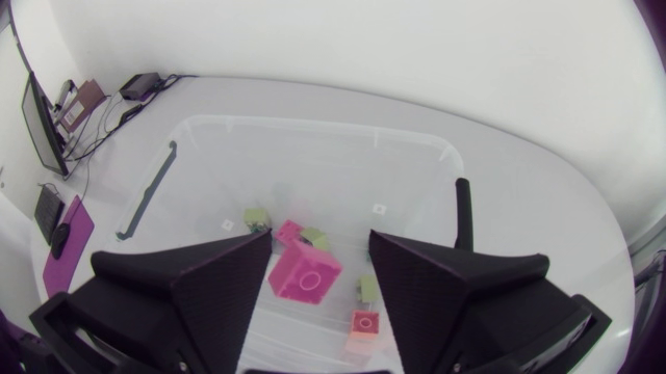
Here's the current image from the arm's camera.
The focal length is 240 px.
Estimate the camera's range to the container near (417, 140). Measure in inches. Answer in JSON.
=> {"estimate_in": 7.0}
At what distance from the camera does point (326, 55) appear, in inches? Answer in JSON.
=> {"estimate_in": 18.5}
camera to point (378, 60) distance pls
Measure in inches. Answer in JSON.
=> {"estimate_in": 17.0}
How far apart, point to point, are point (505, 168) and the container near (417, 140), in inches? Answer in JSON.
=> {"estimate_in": 12.3}
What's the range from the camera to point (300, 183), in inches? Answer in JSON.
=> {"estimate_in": 10.2}
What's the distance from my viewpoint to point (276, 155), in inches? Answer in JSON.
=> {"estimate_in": 9.2}
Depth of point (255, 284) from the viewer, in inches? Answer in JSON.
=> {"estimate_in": 3.8}
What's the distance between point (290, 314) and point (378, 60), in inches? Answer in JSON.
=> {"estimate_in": 18.4}
